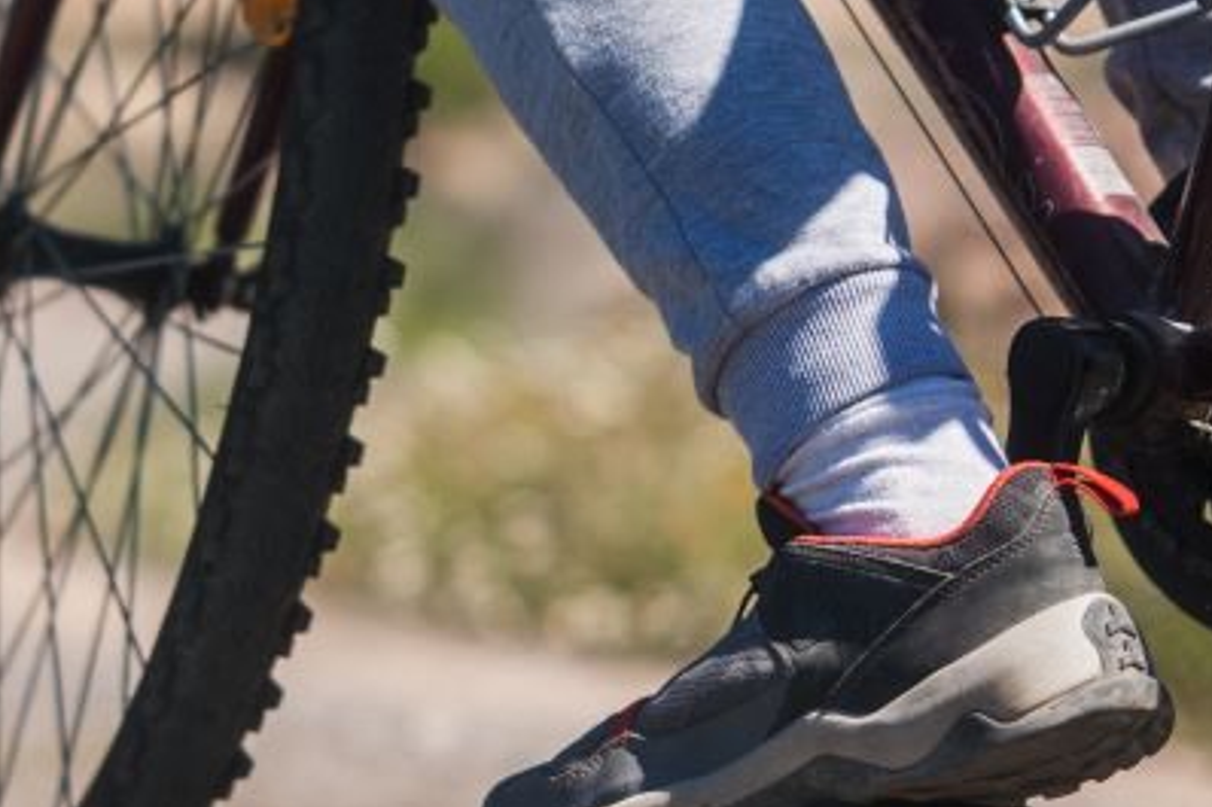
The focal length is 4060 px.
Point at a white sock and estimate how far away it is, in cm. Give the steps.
Position in the image: (896, 464)
Endpoints: (784, 497), (994, 433)
Apparent size = √((994 - 784)² + (497 - 433)²) = 220 px
Real size ≈ 8.7 cm
Depth = focal length · real size / apparent size = 4060 · 8.7 / 220 = 160.6 cm
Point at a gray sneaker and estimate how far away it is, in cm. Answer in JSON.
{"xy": [857, 695], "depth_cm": 157.4}
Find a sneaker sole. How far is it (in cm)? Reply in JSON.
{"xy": [887, 753], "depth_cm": 156.5}
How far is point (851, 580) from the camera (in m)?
1.58
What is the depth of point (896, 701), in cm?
156.2
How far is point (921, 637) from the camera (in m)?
1.56
